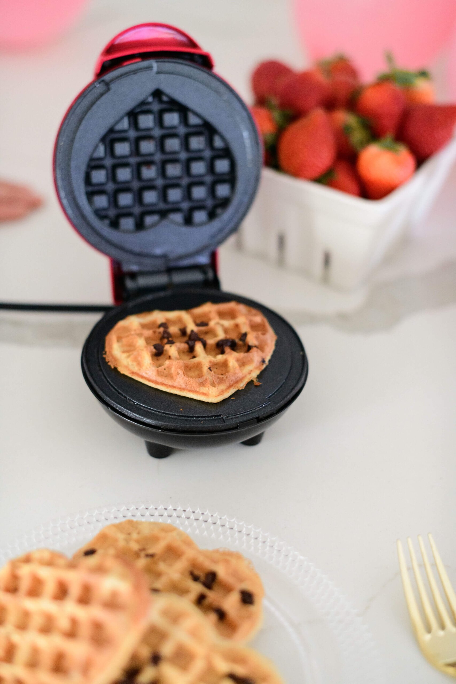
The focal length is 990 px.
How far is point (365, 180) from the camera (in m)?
0.658
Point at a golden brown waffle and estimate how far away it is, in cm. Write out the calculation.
Location: (189, 573)
Edge pixels: (106, 527), (262, 613)
Apparent size = sqrt((262 - 106)**2 + (613 - 527)**2) = 178 px
True size ~ 8.3 cm
Distance from the camera = focal length * true size / apparent size = 990 * 8.3 / 178 = 46.2 cm
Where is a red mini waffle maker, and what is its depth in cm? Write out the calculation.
Location: (167, 221)
Edge pixels: (136, 27), (204, 444)
Apparent size = sqrt((204 - 136)**2 + (444 - 27)**2) = 423 px
True size ~ 24.6 cm
Distance from the camera = focal length * true size / apparent size = 990 * 24.6 / 423 = 57.6 cm
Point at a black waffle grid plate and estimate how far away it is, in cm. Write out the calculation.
Location: (159, 168)
Edge pixels: (85, 185), (230, 153)
Apparent size = sqrt((230 - 85)**2 + (185 - 153)**2) = 148 px
True size ~ 8.8 cm
Distance from the camera = focal length * true size / apparent size = 990 * 8.8 / 148 = 58.9 cm
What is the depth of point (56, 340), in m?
0.640
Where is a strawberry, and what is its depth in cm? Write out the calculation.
Location: (307, 146)
Edge pixels: (295, 175), (323, 109)
Apparent size = sqrt((323 - 295)**2 + (175 - 109)**2) = 72 px
True size ~ 4.7 cm
Distance from the camera = focal length * true size / apparent size = 990 * 4.7 / 72 = 64.6 cm
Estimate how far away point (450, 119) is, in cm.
66.0
